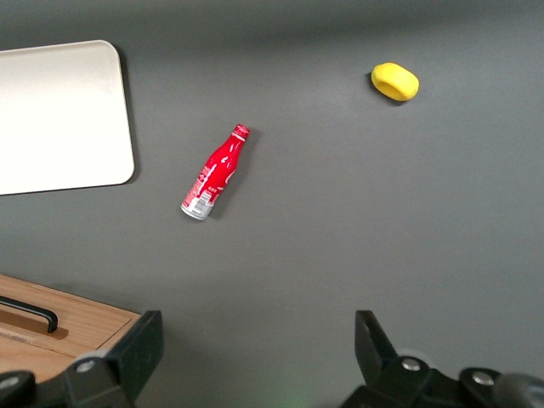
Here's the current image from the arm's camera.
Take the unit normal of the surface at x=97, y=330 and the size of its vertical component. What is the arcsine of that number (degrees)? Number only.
0
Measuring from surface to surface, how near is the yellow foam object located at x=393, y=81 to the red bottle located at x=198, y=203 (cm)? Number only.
23
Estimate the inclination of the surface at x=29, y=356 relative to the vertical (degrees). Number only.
44
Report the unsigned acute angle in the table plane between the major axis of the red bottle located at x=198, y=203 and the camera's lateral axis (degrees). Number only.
58
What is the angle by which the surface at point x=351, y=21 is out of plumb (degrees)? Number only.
90
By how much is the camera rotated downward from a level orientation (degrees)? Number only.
84
